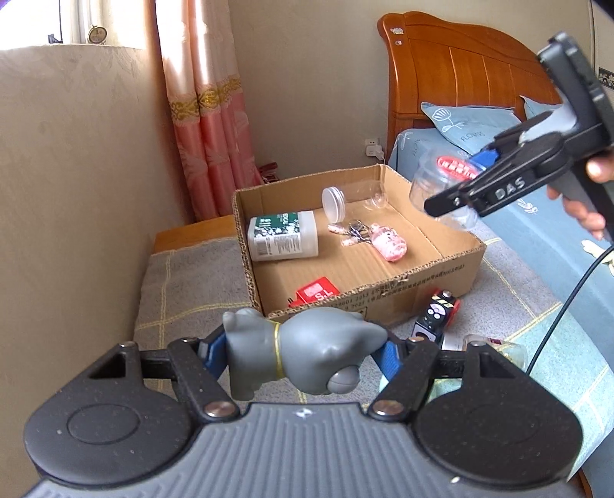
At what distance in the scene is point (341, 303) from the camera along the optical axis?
0.772 feet

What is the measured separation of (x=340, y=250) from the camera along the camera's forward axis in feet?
1.209

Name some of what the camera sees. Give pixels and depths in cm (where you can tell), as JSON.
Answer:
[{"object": "wall", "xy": [77, 172], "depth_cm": 24.1}, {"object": "pink keychain", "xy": [383, 239], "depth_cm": 34.6}, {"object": "cardboard box", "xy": [422, 285], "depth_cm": 26.1}, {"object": "white bottle", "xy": [282, 236], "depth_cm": 33.3}, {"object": "grey rubber animal toy", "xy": [302, 352], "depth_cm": 11.0}, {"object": "clear jar", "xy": [345, 202]}]

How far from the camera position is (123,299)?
0.319 m

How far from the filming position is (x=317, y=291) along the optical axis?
28.4cm

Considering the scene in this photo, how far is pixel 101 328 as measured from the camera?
251 millimetres

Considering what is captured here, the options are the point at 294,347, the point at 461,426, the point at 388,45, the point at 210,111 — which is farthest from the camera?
the point at 388,45

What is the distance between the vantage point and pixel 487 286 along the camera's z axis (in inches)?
12.66

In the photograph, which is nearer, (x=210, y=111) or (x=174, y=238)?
(x=174, y=238)

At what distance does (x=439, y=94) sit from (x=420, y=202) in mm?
1299

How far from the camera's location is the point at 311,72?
3.734 feet

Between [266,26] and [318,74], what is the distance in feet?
1.131

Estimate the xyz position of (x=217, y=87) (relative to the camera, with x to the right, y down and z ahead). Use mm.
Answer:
(-201, -396, 561)

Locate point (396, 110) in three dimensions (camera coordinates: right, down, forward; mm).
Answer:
(432, -684, 1161)

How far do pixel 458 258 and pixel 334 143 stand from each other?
1285 mm

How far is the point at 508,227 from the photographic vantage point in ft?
2.225

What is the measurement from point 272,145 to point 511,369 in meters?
1.405

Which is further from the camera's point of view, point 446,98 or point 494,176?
point 446,98
